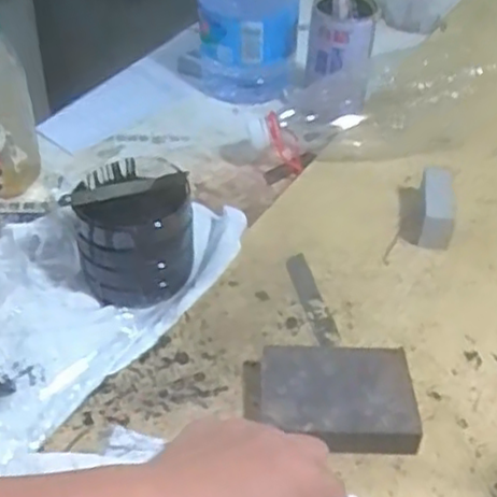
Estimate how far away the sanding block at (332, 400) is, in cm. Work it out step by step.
Edge pixels: (243, 400), (417, 403)
Real size ≈ 11.4 cm
Size in the image = √((417 − 243)² + (403 − 400)²) = 174 px
Focal length ≈ 770 px
Depth = focal length × real size / size in the image = 770 × 11.4 / 174 = 50.4 cm
